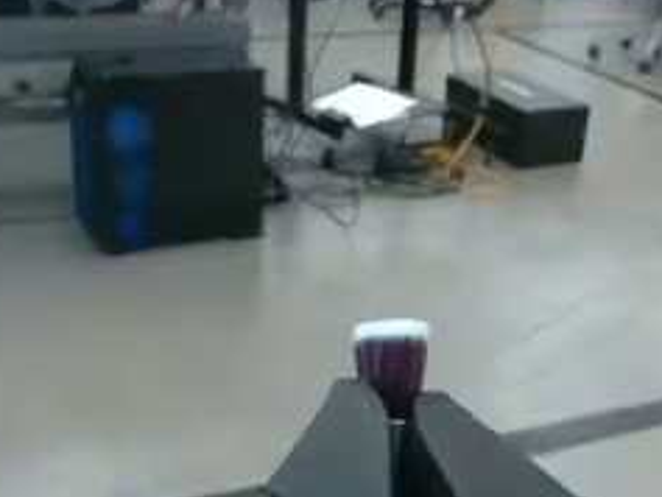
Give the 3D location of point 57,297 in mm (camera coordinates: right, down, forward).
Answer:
(-636, 114, 2096)

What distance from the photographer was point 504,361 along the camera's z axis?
76.09 inches

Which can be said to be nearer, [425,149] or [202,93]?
[202,93]

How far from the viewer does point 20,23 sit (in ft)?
7.78

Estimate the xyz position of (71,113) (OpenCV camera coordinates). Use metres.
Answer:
(-0.652, -0.340, 2.276)

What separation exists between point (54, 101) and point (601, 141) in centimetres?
190.1

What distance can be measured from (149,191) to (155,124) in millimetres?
173

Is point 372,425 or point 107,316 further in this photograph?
point 107,316

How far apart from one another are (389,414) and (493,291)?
7.092ft

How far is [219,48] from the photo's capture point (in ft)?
7.74

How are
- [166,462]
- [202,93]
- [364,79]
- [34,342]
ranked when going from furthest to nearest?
[364,79]
[202,93]
[34,342]
[166,462]

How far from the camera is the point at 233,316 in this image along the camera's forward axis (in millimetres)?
2048

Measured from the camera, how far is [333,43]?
3.99m

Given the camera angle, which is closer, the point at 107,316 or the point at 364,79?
the point at 107,316

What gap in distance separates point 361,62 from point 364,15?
87.3cm

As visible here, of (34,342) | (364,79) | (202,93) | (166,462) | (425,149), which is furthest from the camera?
(364,79)

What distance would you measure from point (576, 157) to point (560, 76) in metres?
1.05

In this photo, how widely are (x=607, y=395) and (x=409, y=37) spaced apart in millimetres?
1776

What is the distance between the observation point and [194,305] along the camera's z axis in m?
2.10

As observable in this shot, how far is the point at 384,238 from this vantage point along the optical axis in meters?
2.47

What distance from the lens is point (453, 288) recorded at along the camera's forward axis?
2.23 metres

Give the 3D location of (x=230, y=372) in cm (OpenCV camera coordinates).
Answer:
(-20.5, 25.4, 184.3)

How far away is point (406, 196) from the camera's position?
108.10 inches
